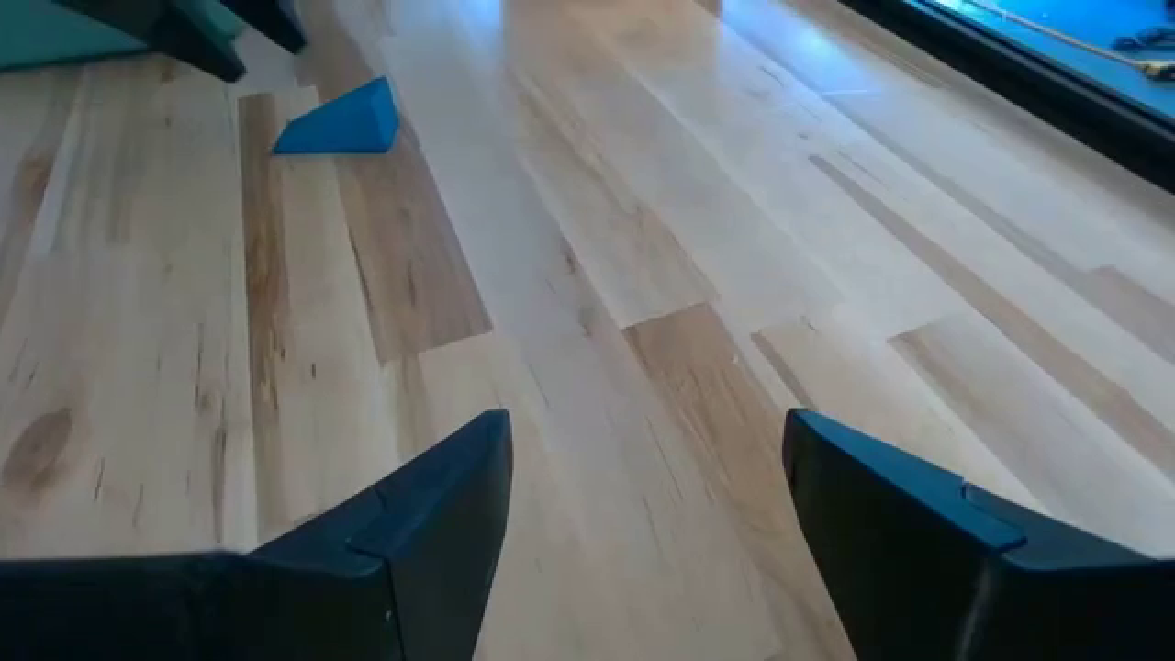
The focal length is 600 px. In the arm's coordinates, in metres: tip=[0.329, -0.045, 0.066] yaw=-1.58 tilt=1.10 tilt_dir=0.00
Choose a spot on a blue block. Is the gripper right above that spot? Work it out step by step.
Blue block: pixel (353, 125)
Going straight down, the gripper lands at: (641, 585)
Offset right in the picture: about -0.136 m
Offset up in the picture: about 0.219 m
Picture right, in the arm's axes = (cos(yaw), sin(yaw)) = (cos(-1.58), sin(-1.58)) = (-0.009, -1.000)
Picture up, in the arm's axes = (-sin(yaw), cos(yaw)) = (1.000, -0.009)
Move = offset right * picture right + offset up * picture up = -0.136 * (-0.009, -1.000) + 0.219 * (1.000, -0.009) = (0.220, 0.134) m
Target = tip + move = (0.329, -0.045) + (0.220, 0.134) = (0.549, 0.089) m
Length of the move = sqrt(0.220^2 + 0.134^2) = 0.258 m
Lined up (within 0.02 m)? 0.258 >= 0.02, so no
